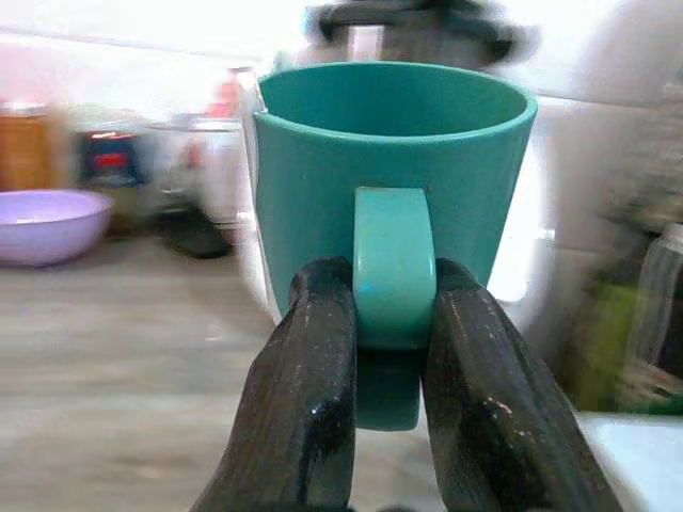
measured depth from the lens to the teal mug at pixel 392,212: 0.086 meters
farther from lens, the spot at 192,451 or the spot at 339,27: the spot at 339,27
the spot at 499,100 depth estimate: 0.131 meters
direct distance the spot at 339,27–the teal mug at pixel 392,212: 0.362 meters
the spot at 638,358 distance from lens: 0.571 meters
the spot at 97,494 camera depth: 0.235 meters
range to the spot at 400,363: 0.083 meters
